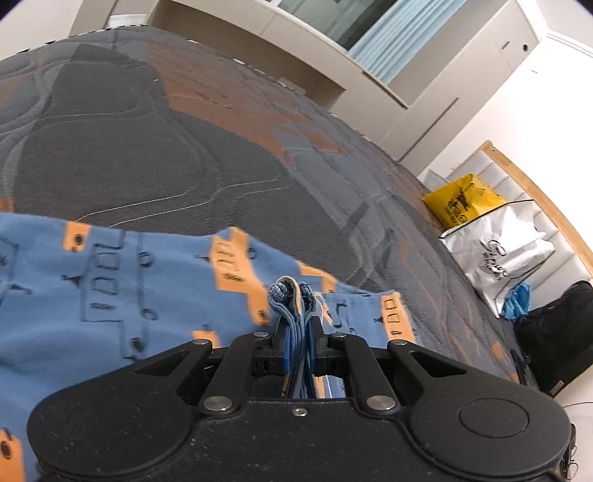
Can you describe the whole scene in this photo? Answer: A black gripper is pinching a fold of blue fabric with orange patches on a dark quilted bed. Bags and a black item sit near a padded headboard on the right. Pale cabinets and a light blue curtain are visible in the background.
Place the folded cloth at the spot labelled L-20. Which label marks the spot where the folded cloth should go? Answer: L-20
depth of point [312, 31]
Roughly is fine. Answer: 1.31 meters
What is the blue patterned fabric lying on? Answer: The quilted bed
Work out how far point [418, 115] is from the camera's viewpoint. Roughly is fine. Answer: 1.80 meters
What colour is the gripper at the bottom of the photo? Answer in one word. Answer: Black
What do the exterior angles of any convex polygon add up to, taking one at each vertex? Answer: They always add up to 360 degrees.
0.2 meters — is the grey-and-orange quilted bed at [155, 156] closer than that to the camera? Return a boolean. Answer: False
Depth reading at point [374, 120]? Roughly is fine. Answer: 1.81 meters
